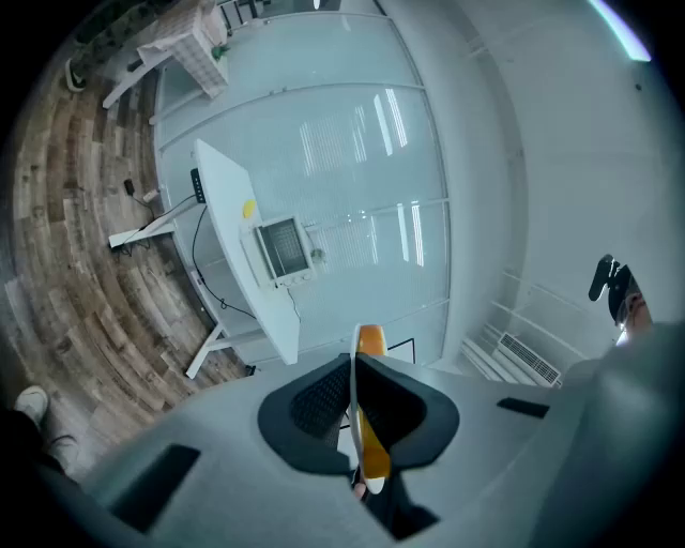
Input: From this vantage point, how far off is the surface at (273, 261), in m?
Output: roughly 1.08 m
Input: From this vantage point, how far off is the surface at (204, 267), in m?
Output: roughly 1.21 m
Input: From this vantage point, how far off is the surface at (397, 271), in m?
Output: roughly 1.63 m
